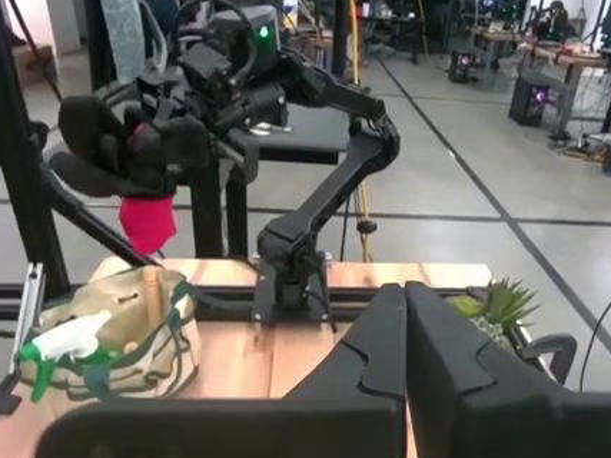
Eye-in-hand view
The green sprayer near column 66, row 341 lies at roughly 507 millimetres from the camera.
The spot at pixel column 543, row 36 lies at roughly 5118 millimetres from the camera.
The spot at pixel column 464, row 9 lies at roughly 6120 millimetres from the camera.
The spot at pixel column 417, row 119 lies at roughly 5082 millimetres from the camera.
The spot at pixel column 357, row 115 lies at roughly 740 millimetres from the camera.
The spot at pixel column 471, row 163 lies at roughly 3922 millimetres from the camera.
